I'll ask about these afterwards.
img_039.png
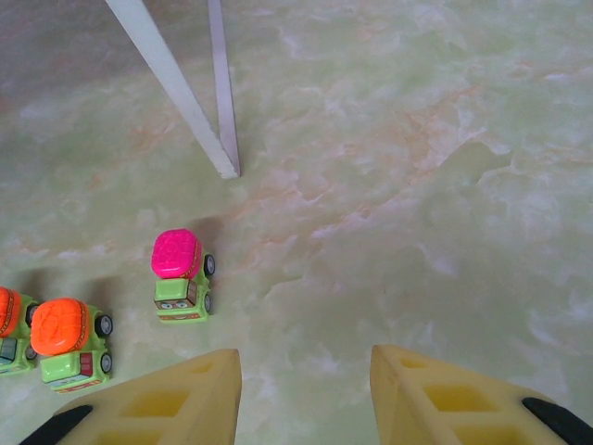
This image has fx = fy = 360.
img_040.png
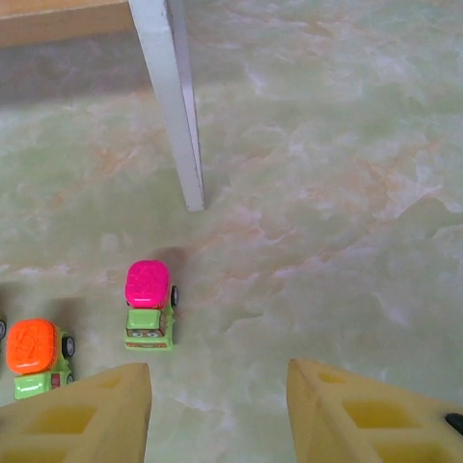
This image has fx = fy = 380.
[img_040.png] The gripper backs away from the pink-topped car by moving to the right.
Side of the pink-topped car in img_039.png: left.
